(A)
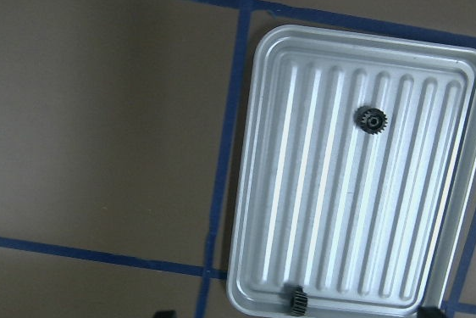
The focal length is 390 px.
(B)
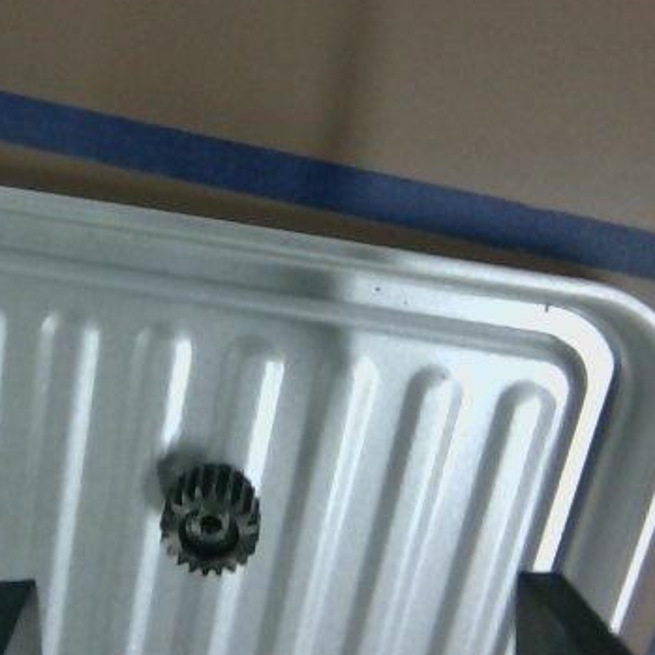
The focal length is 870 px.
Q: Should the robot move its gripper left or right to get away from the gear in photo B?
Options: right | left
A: right
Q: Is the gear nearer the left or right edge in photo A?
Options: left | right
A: right
